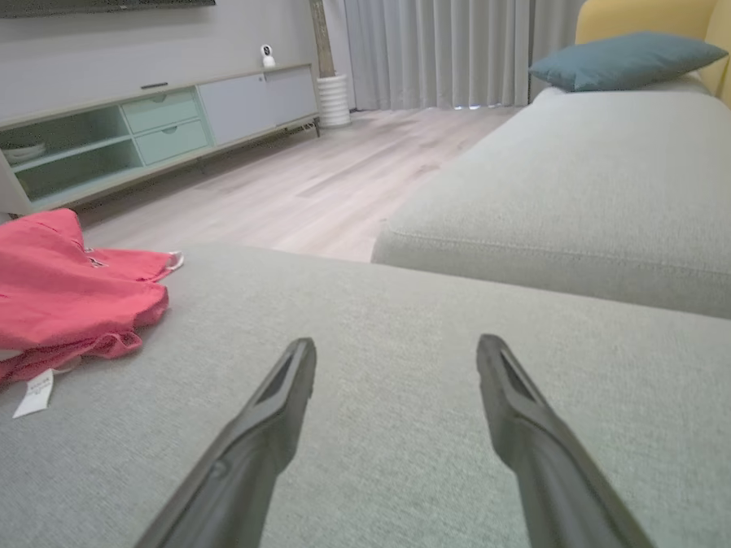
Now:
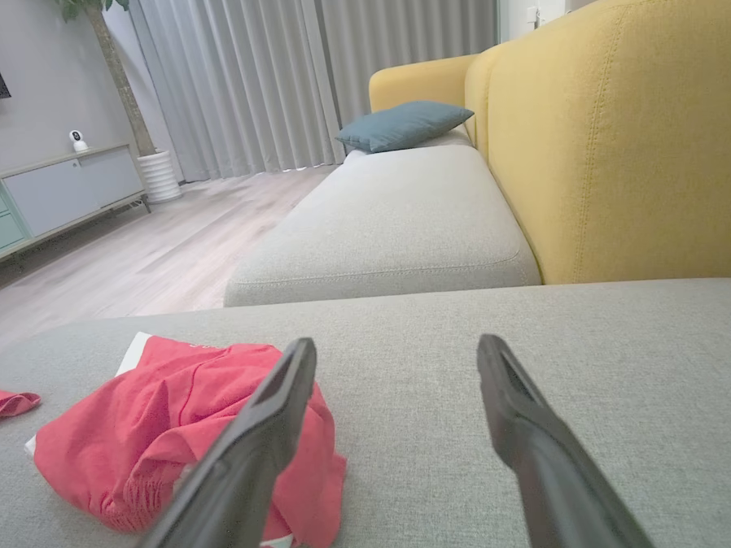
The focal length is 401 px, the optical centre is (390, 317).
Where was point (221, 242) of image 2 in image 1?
[378, 177]
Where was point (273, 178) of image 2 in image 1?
[443, 115]
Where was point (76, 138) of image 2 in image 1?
[266, 53]
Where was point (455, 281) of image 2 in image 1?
[712, 296]
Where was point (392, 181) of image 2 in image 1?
[610, 129]
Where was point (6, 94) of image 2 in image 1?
[212, 2]
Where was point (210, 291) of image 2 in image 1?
[360, 226]
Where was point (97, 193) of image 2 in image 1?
[275, 111]
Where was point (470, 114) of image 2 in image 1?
[722, 54]
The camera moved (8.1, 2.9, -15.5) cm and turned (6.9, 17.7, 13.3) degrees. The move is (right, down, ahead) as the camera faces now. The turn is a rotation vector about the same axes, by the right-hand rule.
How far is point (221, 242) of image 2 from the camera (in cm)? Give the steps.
Same point in image 1: (378, 177)
Lens distortion: small
Without the rotation = (378, 177) rotated by (-6.9, -17.7, -13.3) degrees = (224, 243)
Disparity in x = 224 - 221 = 3 px, too small to triangulate
Depth: about 206.5 cm
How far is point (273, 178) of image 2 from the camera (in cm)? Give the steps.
Same point in image 1: (443, 115)
Lens distortion: small
Without the rotation = (443, 115) rotated by (-6.9, -17.7, -13.3) degrees = (278, 176)
Disparity in x = 278 - 273 = 5 px, too small to triangulate
Depth: about 350.4 cm
